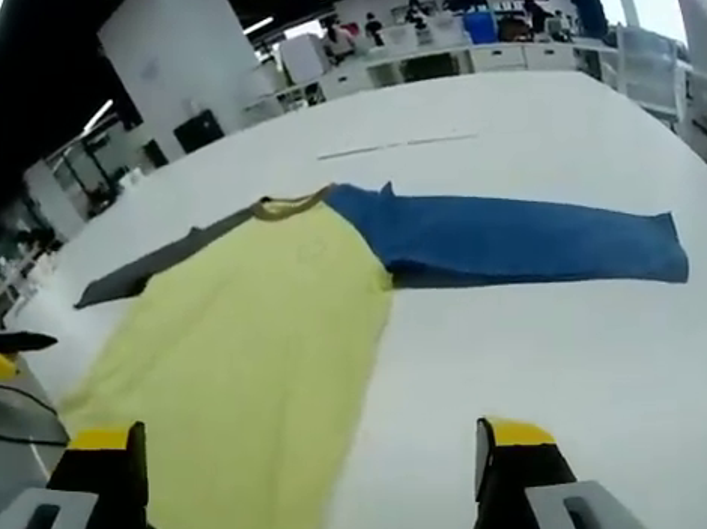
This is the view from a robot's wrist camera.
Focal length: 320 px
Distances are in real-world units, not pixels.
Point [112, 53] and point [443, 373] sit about 4052 mm from each other.
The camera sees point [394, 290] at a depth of 258 mm.
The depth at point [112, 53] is 2133 mm.
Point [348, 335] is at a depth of 232 mm.
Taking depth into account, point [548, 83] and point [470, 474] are 890 mm apart.
